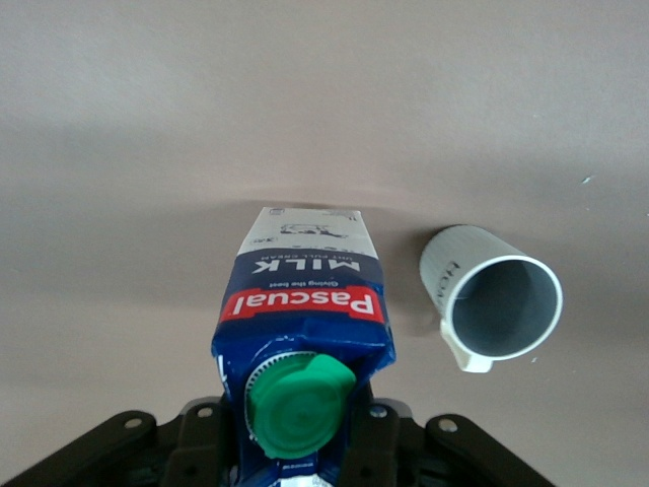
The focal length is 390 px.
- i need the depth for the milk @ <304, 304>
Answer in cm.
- 13.7 centimetres, roughly.
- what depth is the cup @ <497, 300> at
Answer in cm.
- Close to 34.3 centimetres.
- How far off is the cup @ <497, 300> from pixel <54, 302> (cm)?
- About 41.3 centimetres.
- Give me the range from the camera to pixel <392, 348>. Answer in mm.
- It's roughly 130 millimetres from the lens.
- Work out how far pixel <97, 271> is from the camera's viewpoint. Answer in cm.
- Depth: 36.5 centimetres.
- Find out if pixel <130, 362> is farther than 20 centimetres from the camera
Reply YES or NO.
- YES.
